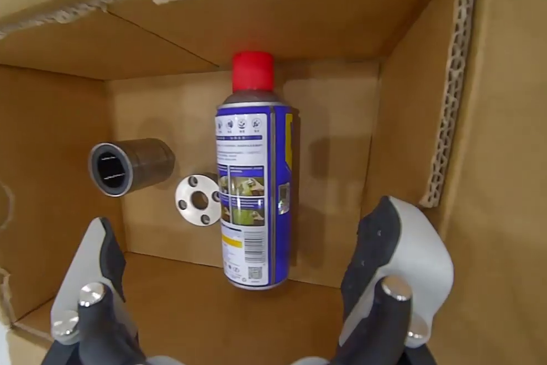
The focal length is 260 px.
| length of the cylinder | 3.3 inches. |
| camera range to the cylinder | 9.1 inches. |
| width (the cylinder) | 1.9 inches. |
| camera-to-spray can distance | 8.0 inches. |
